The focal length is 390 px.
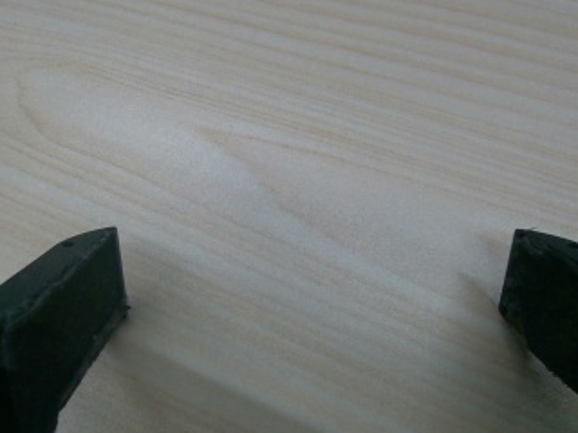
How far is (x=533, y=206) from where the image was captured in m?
0.112

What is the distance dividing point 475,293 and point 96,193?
10.6cm

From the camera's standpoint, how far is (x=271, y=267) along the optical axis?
0.335ft

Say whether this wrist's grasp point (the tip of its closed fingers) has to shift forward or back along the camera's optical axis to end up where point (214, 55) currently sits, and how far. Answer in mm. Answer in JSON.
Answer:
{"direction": "forward", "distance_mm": 25}

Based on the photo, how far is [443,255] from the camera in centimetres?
10.5

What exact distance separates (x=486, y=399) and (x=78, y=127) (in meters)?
0.135

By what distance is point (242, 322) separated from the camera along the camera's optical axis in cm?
9.5

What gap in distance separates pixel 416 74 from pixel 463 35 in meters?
0.029

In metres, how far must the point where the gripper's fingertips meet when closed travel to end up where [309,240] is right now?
0.007

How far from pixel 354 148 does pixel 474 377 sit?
68mm

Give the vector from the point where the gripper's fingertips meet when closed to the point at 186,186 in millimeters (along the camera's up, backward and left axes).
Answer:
(15, 0, 35)

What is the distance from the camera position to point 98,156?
11.7 cm

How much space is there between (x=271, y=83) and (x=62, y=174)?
7.2cm

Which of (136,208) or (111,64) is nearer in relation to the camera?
(136,208)

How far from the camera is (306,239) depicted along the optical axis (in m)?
0.106

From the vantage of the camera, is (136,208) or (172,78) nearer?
(136,208)

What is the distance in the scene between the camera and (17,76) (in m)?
0.132

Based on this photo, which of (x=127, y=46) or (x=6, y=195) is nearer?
(x=6, y=195)

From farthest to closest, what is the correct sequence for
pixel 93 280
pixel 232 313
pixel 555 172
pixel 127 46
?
pixel 127 46, pixel 555 172, pixel 232 313, pixel 93 280

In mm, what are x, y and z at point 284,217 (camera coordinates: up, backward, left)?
(0, -109, 1)

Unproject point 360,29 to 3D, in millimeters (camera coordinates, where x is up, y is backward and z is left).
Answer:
(69, -145, -26)

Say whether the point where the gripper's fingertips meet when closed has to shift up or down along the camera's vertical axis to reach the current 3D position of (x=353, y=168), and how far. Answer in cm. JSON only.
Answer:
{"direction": "up", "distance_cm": 2.1}

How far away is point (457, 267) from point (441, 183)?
1.02 inches

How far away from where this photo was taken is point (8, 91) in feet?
0.421

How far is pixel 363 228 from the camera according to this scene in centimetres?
10.8

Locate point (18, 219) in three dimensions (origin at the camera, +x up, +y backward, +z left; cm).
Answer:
(-0.1, -10.7, 7.6)

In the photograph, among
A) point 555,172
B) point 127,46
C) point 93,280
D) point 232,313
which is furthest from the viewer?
point 127,46
